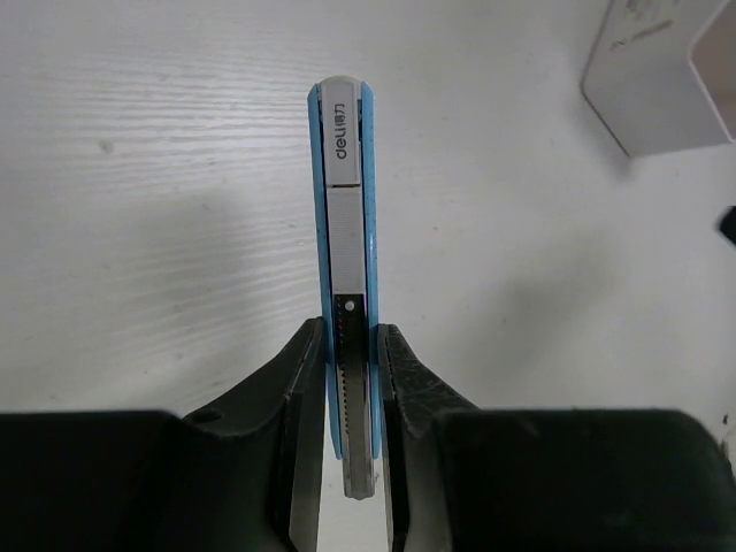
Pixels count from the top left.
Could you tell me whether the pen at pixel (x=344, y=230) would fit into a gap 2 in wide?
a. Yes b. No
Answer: a. Yes
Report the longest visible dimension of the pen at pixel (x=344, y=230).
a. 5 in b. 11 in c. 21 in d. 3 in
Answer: a. 5 in
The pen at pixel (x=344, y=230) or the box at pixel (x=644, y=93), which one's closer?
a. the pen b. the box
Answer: a. the pen
